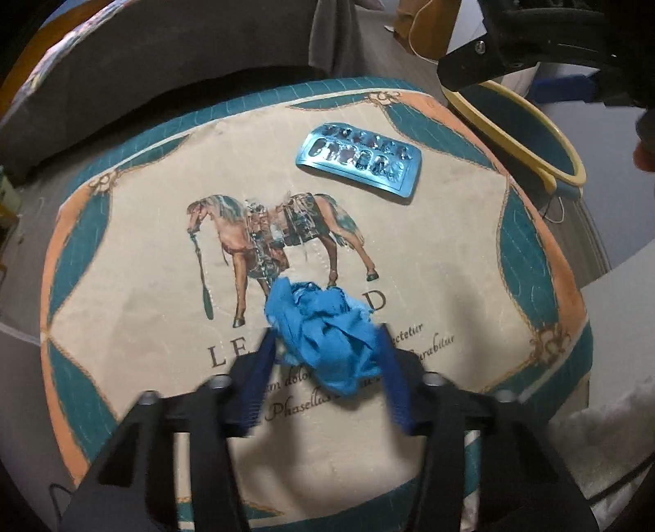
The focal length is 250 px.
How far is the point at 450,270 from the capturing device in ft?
0.52

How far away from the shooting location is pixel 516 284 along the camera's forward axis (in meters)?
0.15

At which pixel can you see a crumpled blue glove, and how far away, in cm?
(327,335), 10.7 cm

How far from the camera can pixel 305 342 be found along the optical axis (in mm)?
108

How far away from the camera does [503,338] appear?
5.30 inches

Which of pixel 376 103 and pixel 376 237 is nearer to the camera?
pixel 376 237

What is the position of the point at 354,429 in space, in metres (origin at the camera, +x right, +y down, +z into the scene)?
(0.014, 0.085, 0.115)

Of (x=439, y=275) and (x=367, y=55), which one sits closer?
(x=439, y=275)

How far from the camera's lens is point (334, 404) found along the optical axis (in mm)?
121

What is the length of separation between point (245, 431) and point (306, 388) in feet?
0.21

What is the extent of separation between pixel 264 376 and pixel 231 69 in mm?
704

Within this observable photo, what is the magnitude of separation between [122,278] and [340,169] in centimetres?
19.0

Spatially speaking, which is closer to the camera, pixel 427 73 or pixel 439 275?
pixel 439 275

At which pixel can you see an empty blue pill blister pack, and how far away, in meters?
[359, 161], 0.186 meters

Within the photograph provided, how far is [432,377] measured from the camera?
7.6 cm

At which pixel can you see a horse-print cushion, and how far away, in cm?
(163, 204), 17.3 cm

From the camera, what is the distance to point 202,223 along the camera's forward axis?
16.8 centimetres

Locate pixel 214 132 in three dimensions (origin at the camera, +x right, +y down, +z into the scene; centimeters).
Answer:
(-11.2, -13.5, 20.3)

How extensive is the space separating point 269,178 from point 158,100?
943 mm

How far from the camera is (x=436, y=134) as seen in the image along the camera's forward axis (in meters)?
0.21
